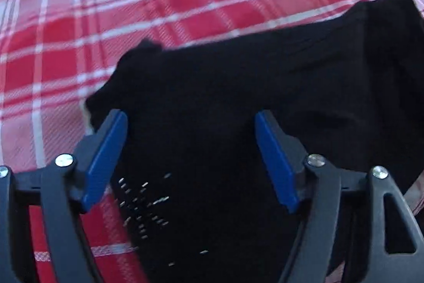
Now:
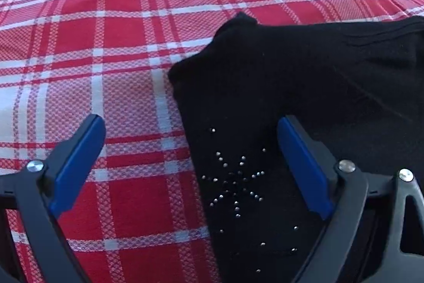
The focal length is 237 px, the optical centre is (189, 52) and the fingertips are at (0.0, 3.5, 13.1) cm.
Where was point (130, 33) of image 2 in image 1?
[63, 64]
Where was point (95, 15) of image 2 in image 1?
[35, 50]
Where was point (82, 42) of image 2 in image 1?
[25, 78]
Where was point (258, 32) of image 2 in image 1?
[159, 59]
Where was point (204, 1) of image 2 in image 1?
[134, 20]
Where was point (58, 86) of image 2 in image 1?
[9, 123]
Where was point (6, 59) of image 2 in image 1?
out of view
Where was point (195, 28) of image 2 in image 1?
[122, 51]
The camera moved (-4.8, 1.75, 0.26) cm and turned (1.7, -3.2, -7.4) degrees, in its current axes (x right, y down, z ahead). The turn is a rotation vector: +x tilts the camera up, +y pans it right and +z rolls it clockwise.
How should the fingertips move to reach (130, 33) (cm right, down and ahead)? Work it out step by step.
Same point in image 1: (63, 64)
Lens distortion: too large to triangulate
Estimated depth ≈ 17.7 cm
Right of the camera = (x - centre x) * depth / focal length = (130 - 189) * 17.7 / 237 = -4.4 cm
Down from the camera = (y - centre y) * depth / focal length = (33 - 52) * 17.7 / 237 = -1.4 cm
Offset = (right, down, depth) - fingertips = (-4.4, -1.4, 17.7) - (0.0, 3.5, 13.1) = (-4.4, -4.9, 4.6) cm
Between the fingers? no
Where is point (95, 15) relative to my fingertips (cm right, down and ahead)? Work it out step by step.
Same point in image 1: (35, 50)
Lens distortion: too large to triangulate
Estimated depth ≈ 18.5 cm
Right of the camera ≈ -7.8 cm
Down from the camera ≈ -3.1 cm
Offset = (right, down, depth) - fingertips = (-7.8, -3.1, 18.5) - (0.0, 3.5, 13.1) = (-7.8, -6.6, 5.4) cm
Between the fingers? no
